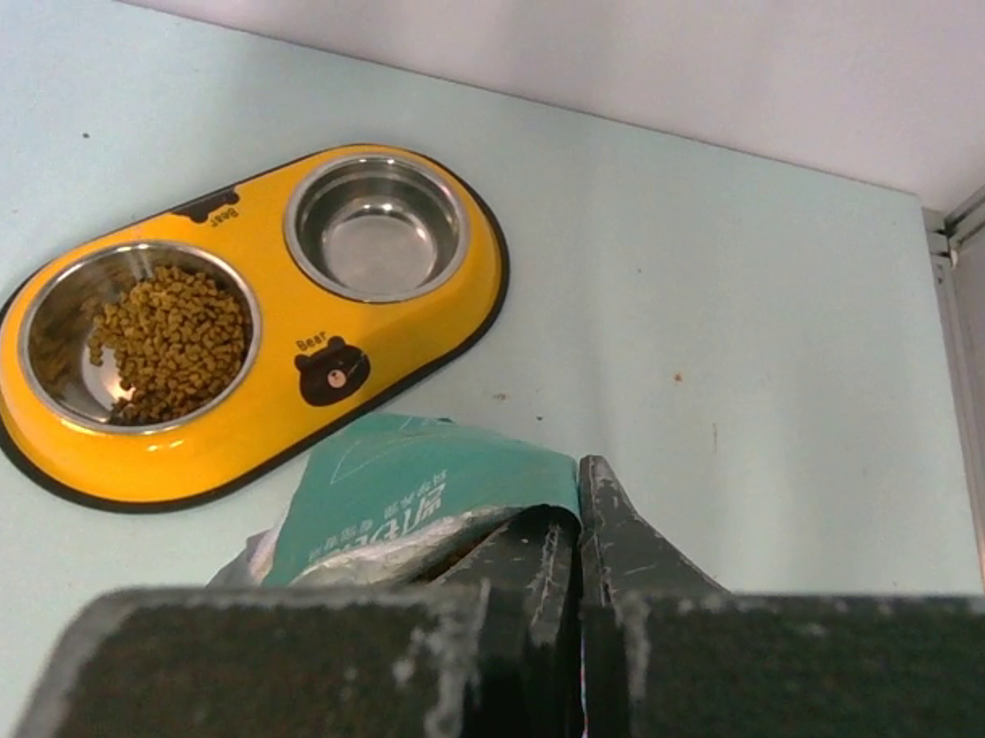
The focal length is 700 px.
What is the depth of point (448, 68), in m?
0.641
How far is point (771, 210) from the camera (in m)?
0.687
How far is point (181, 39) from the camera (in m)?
0.593
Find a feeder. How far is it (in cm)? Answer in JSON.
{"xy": [304, 375], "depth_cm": 46.4}
